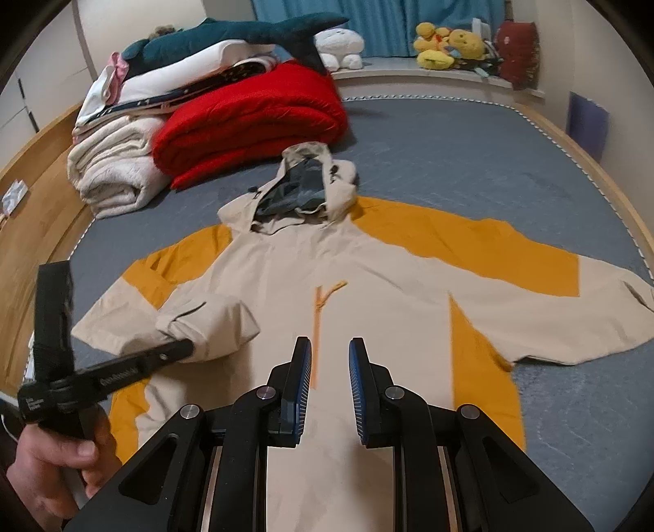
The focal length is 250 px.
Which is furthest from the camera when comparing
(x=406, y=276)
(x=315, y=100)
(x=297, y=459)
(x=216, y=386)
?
(x=315, y=100)

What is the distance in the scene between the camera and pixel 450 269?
33.6 cm

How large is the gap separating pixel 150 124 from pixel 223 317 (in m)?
0.748

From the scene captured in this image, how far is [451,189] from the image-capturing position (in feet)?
1.498

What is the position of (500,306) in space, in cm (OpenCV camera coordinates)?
(22.9, 4.0, 28.0)

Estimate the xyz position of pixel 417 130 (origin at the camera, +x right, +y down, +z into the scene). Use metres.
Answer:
(0.268, -0.440, 0.641)

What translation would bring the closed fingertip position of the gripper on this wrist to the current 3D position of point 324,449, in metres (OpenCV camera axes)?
(-0.005, 0.149, 0.097)

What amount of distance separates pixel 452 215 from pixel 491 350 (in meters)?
0.250

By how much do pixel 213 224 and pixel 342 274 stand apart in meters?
0.352

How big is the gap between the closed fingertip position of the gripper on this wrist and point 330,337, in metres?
0.184

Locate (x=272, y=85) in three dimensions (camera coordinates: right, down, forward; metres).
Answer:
(-0.137, -0.471, 0.485)

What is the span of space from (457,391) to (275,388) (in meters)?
0.246

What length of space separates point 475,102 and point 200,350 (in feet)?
4.144

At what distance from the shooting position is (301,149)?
57.8cm

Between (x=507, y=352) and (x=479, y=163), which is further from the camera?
(x=479, y=163)

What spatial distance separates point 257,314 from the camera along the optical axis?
0.342 m

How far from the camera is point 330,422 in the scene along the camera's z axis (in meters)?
0.246

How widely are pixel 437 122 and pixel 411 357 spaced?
2.514 feet

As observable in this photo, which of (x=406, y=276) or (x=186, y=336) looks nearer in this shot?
(x=186, y=336)

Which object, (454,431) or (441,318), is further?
(441,318)

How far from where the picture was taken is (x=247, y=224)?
0.424 m

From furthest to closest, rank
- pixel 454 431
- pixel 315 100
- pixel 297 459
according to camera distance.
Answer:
pixel 315 100, pixel 297 459, pixel 454 431

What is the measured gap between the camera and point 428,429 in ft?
0.201

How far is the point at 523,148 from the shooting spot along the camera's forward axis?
528 millimetres

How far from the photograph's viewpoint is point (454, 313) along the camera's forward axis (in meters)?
0.298

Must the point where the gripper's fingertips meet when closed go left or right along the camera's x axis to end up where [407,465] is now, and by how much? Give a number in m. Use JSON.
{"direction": "right", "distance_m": 0.019}

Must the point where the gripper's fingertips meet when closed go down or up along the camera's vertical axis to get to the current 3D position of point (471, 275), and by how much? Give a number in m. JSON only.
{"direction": "up", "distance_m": 0.038}
